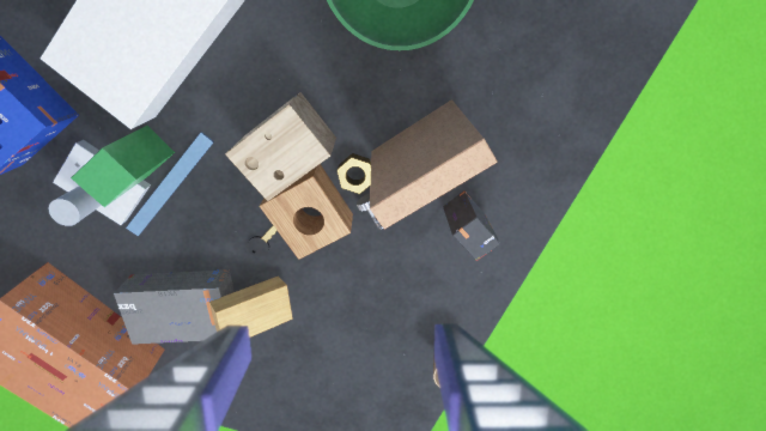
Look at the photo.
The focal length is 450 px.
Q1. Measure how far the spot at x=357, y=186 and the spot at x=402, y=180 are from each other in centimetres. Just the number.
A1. 12.5

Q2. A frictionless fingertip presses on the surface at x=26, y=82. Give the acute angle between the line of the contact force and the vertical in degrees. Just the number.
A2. 90

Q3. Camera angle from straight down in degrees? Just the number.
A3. 25

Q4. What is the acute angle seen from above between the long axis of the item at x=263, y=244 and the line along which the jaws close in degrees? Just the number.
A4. 37

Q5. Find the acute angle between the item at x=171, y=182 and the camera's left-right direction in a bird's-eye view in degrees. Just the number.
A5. 47

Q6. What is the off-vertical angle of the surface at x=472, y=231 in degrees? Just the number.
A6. 89

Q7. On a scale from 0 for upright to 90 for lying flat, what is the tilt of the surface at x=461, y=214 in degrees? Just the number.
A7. 0

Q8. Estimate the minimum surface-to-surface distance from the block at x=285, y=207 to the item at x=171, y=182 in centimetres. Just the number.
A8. 6.9

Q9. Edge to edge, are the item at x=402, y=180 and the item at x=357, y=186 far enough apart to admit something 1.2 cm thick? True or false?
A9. false

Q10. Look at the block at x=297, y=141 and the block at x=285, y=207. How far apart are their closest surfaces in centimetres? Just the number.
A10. 0.4

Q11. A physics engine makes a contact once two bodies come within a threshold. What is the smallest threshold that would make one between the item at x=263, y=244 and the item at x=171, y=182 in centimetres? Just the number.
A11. 8.9

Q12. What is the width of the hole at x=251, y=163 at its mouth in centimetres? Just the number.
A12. 1.2

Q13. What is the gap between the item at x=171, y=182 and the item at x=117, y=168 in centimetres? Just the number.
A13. 0.8

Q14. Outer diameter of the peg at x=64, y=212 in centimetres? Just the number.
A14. 2.6

